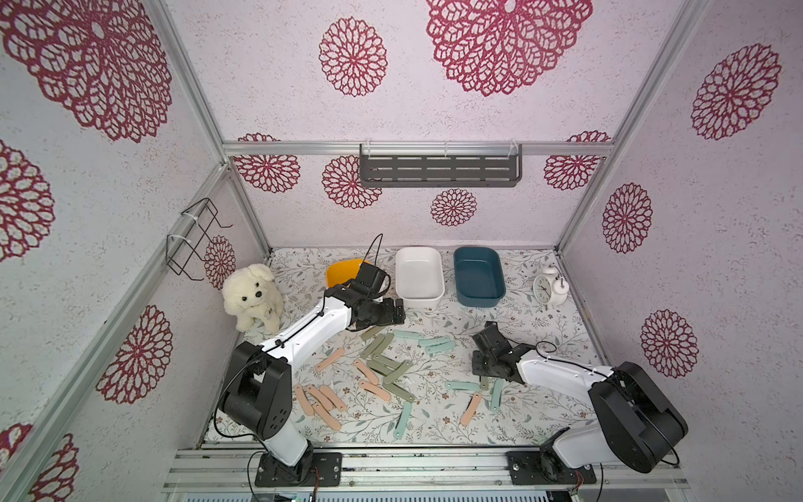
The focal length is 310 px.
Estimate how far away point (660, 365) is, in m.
0.818
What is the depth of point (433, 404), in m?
0.859
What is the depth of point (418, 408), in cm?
85.3
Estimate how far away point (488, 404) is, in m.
0.860
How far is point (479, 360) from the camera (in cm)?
83.9
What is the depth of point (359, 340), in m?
0.984
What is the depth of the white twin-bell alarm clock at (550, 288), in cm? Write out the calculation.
Endpoints: (537, 275), (563, 301)
Physical span ≈ 11.7 cm
Span in pixels = sqrt((563 - 537)^2 + (301 - 275)^2) = 37 px
Distance = focal length * physical span / span in pixels = 310 * 11.7 / 37 = 98.0 cm
